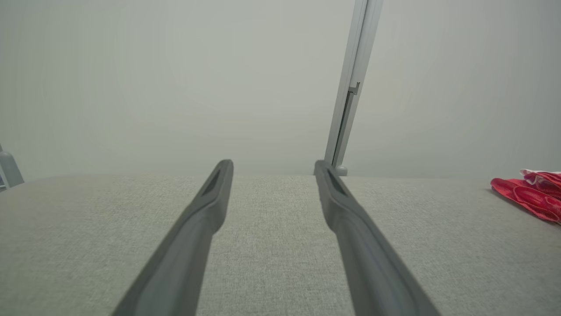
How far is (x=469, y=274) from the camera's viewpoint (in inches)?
8.21

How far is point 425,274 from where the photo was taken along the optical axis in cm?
20.7

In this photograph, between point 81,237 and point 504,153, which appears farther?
point 504,153

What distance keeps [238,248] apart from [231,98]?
17.63 inches

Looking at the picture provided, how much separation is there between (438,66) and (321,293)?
683 mm

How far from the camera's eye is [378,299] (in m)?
0.051

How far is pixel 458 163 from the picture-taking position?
73.8 centimetres

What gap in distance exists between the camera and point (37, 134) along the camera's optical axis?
590mm

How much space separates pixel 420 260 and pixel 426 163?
0.623 metres

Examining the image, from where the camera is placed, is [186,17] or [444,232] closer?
[444,232]

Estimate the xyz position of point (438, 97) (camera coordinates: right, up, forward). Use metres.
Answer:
(0.472, 0.163, 0.630)

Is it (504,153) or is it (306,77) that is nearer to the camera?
(306,77)

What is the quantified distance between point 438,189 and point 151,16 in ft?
2.324

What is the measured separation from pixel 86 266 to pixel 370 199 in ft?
1.134

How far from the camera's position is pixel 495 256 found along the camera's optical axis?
9.16 inches

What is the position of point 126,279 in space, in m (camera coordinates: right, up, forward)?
(-0.135, -0.112, 0.183)

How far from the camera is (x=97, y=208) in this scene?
0.877ft

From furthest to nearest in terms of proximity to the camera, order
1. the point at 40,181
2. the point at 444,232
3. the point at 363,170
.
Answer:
the point at 363,170 > the point at 40,181 > the point at 444,232

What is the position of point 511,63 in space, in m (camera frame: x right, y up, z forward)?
(0.682, 0.259, 0.597)

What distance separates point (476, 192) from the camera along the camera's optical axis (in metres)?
0.377

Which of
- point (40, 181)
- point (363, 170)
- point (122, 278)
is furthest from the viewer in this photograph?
point (363, 170)

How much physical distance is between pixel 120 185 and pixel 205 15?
41.9 centimetres

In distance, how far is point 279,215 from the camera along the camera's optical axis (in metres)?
0.276
